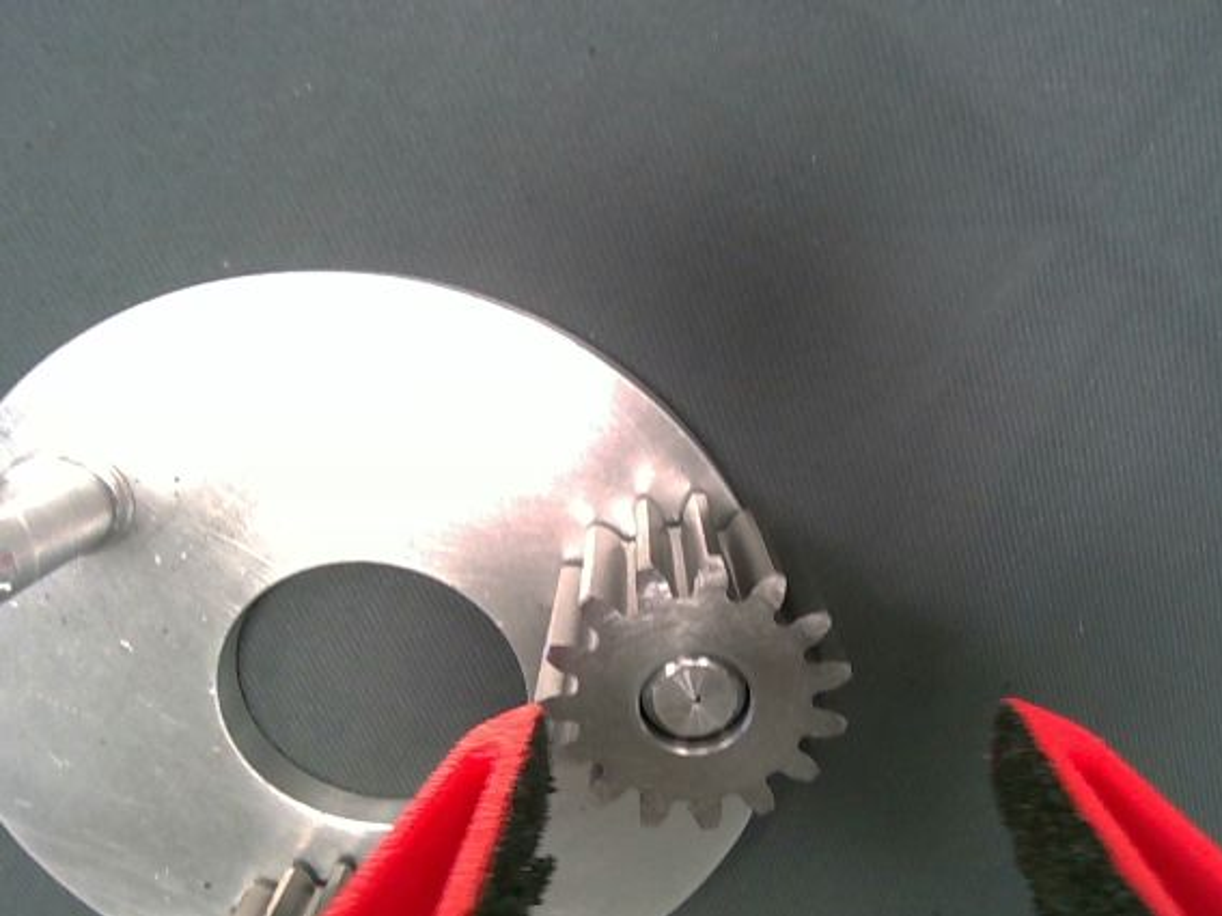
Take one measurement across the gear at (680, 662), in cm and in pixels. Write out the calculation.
True span ≈ 4.3 cm
Edge pixels: (586, 537), (766, 777)
Span in pixels = √((766 - 586)² + (777 - 537)²) = 300 px
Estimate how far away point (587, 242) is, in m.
0.12
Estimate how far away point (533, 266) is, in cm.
12.1
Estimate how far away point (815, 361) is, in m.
0.13
